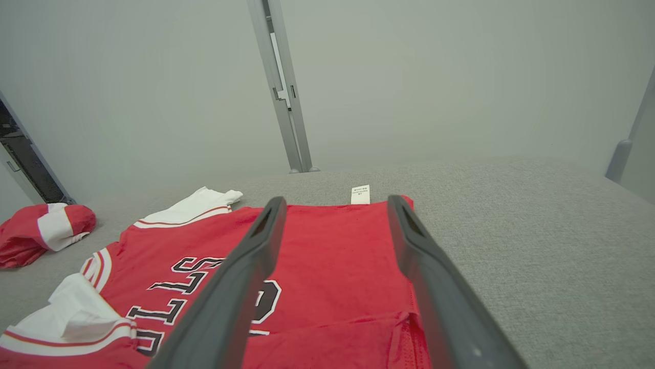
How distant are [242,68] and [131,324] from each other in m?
0.679

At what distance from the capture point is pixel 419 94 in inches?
27.50

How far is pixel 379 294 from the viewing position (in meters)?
0.224

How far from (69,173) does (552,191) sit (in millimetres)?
1483

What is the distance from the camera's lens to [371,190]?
401 millimetres

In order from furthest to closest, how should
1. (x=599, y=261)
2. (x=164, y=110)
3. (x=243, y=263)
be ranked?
1. (x=164, y=110)
2. (x=599, y=261)
3. (x=243, y=263)

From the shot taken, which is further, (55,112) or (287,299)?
(55,112)

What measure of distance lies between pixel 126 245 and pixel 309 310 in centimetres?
30.5

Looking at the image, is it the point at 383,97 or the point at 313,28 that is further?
the point at 383,97

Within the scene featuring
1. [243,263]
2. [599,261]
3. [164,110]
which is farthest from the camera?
[164,110]

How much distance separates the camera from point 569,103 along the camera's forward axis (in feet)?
2.181

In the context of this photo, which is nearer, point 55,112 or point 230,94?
point 230,94

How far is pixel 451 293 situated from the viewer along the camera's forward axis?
0.214ft

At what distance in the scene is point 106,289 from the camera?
28.7 cm

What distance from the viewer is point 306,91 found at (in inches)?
28.83

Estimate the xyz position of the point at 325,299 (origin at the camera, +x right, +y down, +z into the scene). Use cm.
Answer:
(-0.2, 10.6, 23.1)

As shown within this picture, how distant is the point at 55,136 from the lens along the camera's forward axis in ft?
2.940

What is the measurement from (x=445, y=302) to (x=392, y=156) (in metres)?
0.759

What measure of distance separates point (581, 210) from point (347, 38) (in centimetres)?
60.3

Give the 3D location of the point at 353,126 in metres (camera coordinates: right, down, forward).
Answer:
(0.078, -0.173, 0.763)

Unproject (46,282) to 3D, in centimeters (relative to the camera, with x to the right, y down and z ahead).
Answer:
(-38.5, 13.5, 32.5)

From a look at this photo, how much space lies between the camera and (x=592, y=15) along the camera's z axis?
1.868 ft

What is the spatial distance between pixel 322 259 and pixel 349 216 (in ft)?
0.258
